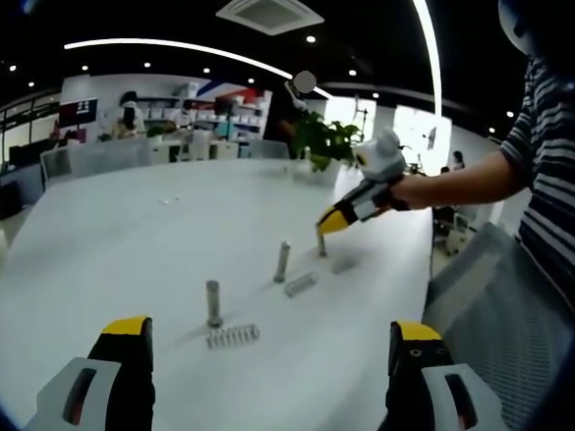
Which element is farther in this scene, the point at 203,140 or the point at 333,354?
the point at 203,140

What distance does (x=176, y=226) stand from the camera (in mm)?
369

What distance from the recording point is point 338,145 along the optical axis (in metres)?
0.846

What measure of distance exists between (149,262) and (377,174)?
0.367 m

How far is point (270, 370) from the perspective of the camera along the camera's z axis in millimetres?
150

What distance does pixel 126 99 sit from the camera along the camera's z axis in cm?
161.9

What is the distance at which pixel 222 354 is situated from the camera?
15.6 cm

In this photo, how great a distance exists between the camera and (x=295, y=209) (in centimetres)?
55.7

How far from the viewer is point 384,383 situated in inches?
5.47

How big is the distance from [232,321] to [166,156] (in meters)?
2.838

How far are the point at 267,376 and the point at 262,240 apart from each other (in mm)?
255

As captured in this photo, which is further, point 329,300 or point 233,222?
point 233,222

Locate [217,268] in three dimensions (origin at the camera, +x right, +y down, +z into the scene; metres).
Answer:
(-0.099, 0.075, 0.279)

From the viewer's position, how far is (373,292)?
0.915 ft

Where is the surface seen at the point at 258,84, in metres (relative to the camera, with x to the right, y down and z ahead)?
(-0.722, -3.575, 4.845)

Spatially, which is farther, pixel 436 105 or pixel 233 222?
pixel 436 105

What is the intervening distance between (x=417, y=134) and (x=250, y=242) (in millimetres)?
5094

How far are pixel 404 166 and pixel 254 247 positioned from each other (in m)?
0.283

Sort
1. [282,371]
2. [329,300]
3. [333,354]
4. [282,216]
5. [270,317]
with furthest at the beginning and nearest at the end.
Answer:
1. [282,216]
2. [329,300]
3. [270,317]
4. [333,354]
5. [282,371]

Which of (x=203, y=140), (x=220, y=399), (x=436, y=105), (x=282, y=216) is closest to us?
(x=220, y=399)

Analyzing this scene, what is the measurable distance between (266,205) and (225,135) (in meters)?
3.891

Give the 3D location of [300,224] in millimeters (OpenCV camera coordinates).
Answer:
(29, 20, 473)

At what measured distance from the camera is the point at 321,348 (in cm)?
18.2
